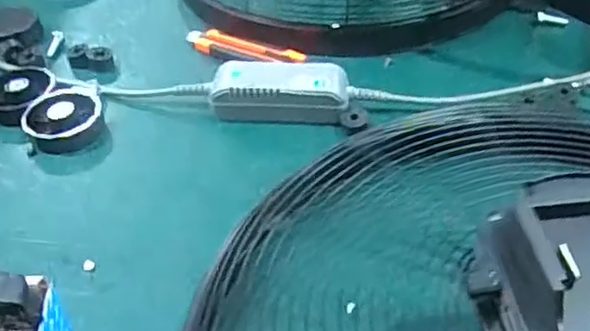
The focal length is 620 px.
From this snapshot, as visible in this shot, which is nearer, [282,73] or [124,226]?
[124,226]

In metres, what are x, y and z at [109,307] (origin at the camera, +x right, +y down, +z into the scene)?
(-0.129, 0.099, 0.434)

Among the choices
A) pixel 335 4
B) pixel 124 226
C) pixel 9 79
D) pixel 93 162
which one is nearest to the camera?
pixel 124 226

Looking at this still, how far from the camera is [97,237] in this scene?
0.477 meters

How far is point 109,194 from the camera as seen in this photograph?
508 mm

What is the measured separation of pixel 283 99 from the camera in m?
0.554

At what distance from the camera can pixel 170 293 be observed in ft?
1.453

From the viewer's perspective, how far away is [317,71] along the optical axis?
0.563 m

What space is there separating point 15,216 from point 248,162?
0.637 ft

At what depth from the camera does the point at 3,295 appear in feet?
1.073

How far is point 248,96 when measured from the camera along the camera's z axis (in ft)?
1.823

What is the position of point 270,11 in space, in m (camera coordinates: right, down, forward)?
(-0.027, -0.169, 0.682)

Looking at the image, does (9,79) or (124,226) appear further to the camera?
(9,79)

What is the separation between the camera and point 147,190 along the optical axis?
0.508 m

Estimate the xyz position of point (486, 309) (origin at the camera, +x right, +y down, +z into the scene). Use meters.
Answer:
(0.101, 0.076, 0.328)

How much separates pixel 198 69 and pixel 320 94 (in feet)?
0.508

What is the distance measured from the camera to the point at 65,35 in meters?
0.675

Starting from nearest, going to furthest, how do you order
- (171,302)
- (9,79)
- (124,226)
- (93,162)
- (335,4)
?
(171,302) < (124,226) < (93,162) < (9,79) < (335,4)

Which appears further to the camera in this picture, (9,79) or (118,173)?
(9,79)

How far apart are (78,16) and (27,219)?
0.297m

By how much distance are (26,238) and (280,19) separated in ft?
1.140

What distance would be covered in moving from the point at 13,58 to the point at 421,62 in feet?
1.361

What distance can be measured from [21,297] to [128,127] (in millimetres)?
258
